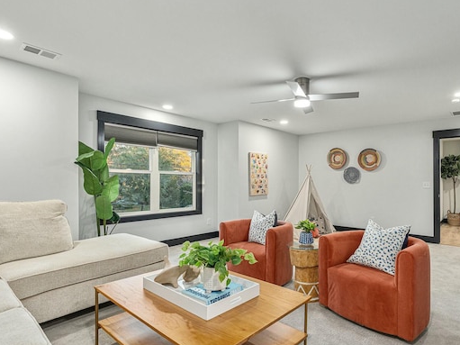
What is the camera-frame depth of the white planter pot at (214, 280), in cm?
182.6
